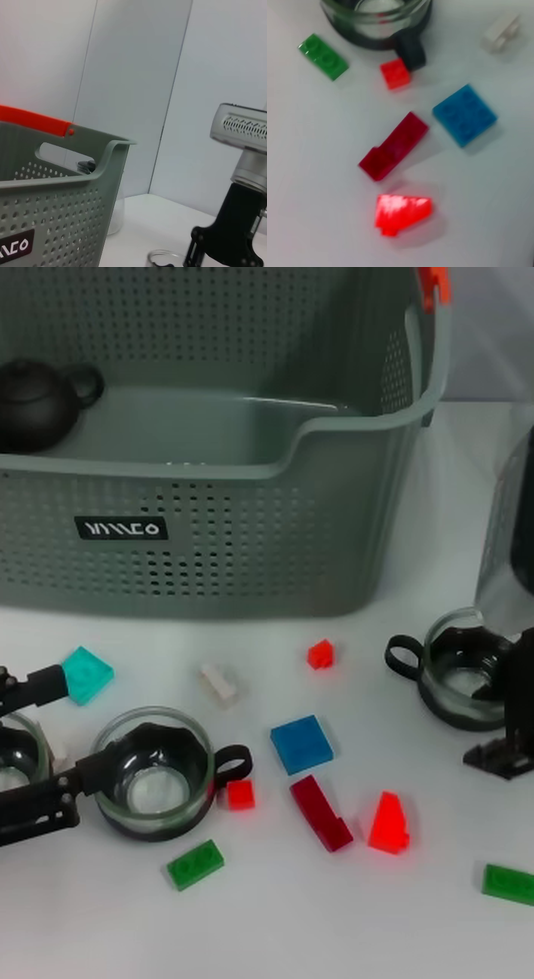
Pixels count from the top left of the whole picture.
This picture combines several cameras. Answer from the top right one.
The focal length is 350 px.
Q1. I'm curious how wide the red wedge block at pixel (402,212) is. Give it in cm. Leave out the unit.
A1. 1.9

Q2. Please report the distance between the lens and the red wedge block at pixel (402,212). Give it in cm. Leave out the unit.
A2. 20.5

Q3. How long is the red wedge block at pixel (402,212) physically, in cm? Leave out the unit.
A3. 2.9

